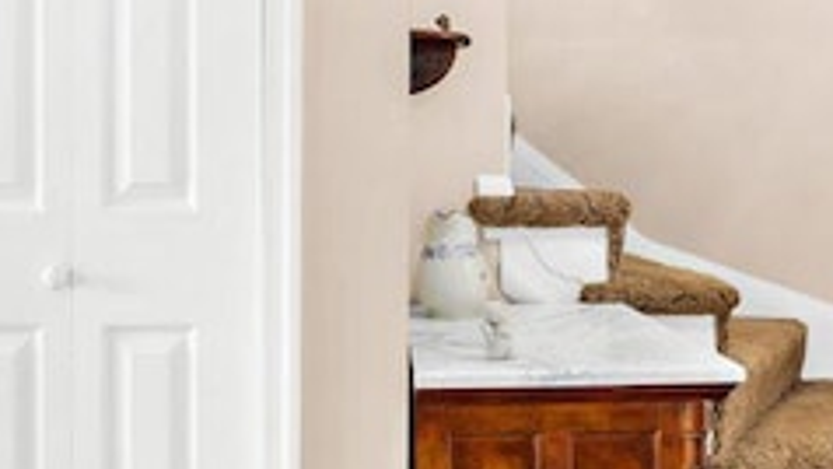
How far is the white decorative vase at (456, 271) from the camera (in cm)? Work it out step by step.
Endpoints: (455, 209), (455, 320)
True span ≈ 21.6 cm
Apparent span = 320 - 209 = 111 px
Focal length ≈ 1310 px
Distance from the camera = focal length · true span / apparent span = 1310 · 21.6 / 111 = 254.9 cm
